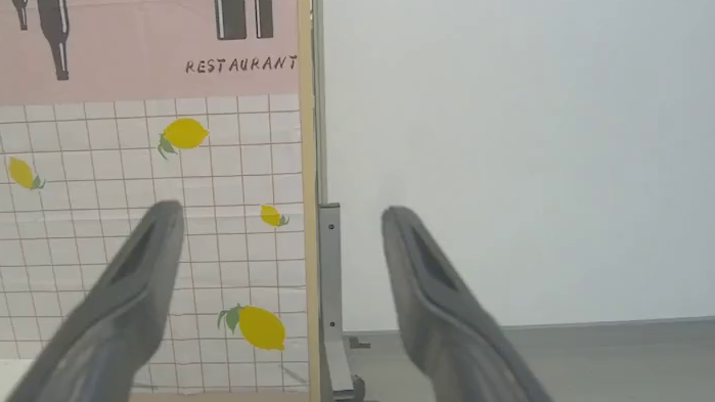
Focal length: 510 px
Based on this photo, what's the distance between pixel (x=533, y=308) and the plain white board at pixel (x=591, y=113), in centimeters? Digits only. Answer: 41.4
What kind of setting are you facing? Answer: You are facing a patterned cloth or sheet with a grid design beside a plain white board, indoors.
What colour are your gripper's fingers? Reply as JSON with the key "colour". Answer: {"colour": "grey"}
Find the real distance, not the image one, between pixel (x=382, y=353) and pixel (x=543, y=305). I need it in centimeters. Digits only. Answer: 35.0
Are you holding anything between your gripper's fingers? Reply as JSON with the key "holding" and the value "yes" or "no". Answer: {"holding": "no"}
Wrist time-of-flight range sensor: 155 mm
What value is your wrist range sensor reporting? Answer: 155 mm
